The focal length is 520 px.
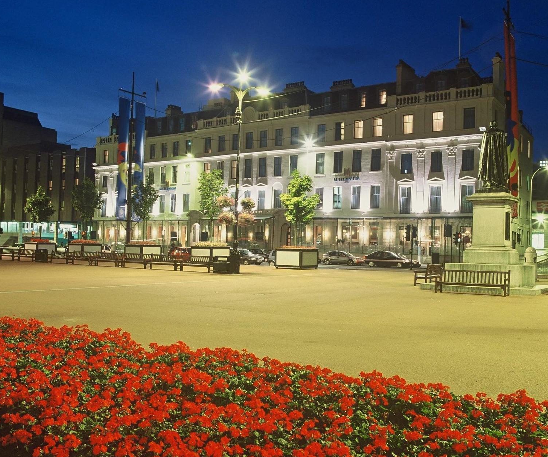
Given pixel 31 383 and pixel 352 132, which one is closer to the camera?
pixel 31 383

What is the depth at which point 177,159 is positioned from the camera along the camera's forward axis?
220ft

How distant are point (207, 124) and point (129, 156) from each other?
73.6 feet

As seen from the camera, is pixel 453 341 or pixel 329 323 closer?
pixel 453 341

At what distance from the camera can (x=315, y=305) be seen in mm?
13851

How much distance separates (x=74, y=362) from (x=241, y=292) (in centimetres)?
1158

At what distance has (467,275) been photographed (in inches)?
727

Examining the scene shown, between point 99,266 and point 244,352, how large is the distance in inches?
1169

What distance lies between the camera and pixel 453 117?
46713mm

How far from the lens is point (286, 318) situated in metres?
11.2

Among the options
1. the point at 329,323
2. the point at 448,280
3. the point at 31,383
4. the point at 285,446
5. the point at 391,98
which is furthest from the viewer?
the point at 391,98

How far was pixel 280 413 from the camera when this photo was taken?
12.5 feet

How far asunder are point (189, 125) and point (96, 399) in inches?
2631

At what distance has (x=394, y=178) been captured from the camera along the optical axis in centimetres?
5017

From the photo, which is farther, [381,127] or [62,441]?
[381,127]

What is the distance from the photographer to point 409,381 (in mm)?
5926

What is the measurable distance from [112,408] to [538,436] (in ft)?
10.8

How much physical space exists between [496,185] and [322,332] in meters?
13.6

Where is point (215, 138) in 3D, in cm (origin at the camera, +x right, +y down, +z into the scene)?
(-706, -1090, 6360)

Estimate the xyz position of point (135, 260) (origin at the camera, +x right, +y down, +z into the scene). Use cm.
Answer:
(-895, 209, 3383)

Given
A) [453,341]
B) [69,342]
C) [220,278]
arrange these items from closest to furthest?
[69,342] → [453,341] → [220,278]

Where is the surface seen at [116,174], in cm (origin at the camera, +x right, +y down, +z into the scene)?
(-2194, -743, 7357)

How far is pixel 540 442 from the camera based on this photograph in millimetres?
3503
